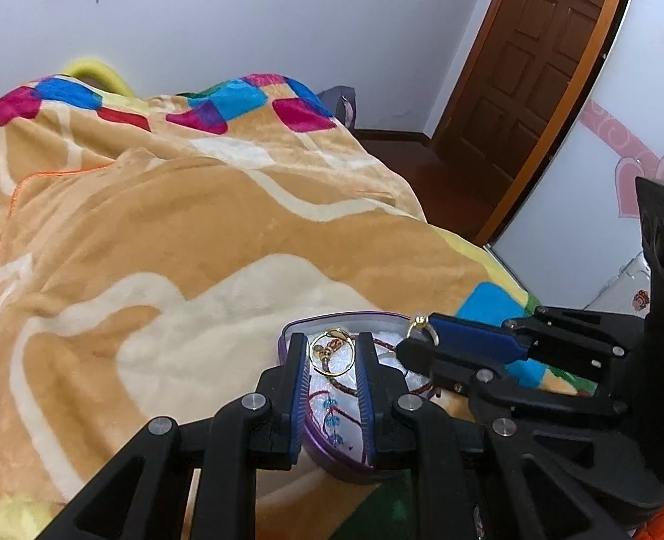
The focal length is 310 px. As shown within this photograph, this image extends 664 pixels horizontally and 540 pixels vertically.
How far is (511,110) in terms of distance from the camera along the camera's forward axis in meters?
1.402

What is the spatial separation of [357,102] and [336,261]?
1.636m

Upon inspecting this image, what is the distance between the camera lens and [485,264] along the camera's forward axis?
29.4 centimetres

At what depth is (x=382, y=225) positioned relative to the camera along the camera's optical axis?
0.952ft

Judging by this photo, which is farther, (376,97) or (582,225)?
(376,97)

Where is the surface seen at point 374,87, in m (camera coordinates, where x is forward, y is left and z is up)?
(1.536, -0.243, 1.039)

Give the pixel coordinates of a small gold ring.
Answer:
(421,326)

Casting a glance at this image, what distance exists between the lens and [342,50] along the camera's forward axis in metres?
1.257

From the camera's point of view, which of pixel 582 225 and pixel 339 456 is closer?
pixel 339 456

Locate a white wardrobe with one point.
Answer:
(660, 117)

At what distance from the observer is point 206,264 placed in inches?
7.84

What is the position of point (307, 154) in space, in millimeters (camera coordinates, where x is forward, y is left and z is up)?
(518, 43, 203)

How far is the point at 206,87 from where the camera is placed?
1087mm

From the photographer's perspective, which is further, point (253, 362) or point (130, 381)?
point (253, 362)

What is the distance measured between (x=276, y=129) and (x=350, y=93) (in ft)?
2.968

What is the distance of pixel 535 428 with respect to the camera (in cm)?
7.4

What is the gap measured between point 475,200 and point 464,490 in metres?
1.935

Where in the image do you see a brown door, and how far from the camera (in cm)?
(534, 67), 116.2 cm

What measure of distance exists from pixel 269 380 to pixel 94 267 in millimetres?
164

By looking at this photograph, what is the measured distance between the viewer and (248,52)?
1.055 metres
